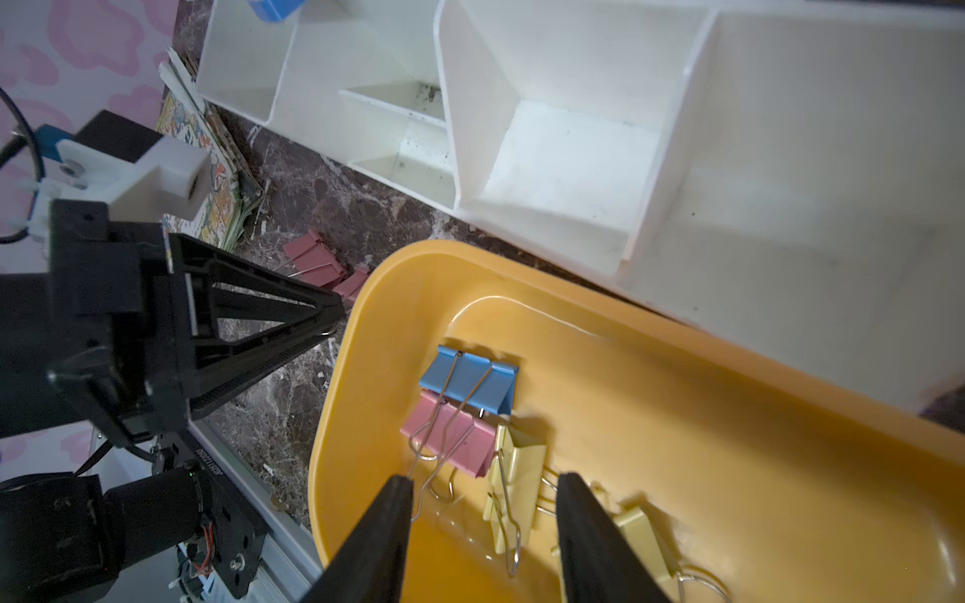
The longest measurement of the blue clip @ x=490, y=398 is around 2.0 inches.
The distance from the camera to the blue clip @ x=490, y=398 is 6.8 inches.
